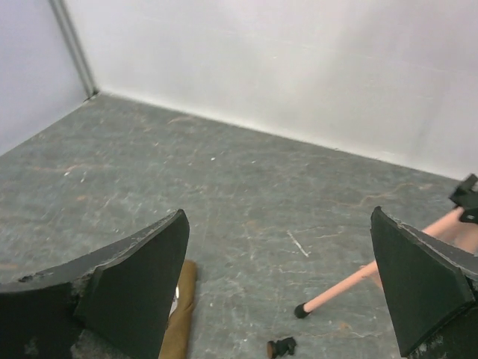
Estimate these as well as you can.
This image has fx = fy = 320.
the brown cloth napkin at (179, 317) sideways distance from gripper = left 15 centimeters
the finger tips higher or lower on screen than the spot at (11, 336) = higher
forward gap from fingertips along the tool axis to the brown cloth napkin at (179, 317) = 6 centimeters
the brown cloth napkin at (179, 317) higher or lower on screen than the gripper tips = lower
